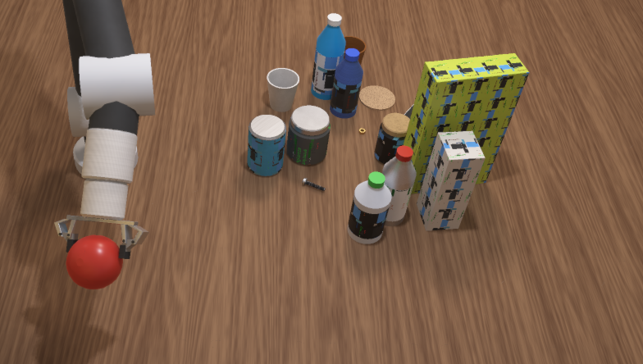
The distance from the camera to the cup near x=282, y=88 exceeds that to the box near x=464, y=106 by 0.22 m.
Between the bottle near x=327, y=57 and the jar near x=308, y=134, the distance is 0.22 m.
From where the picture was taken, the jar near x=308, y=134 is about 1.44 m away.
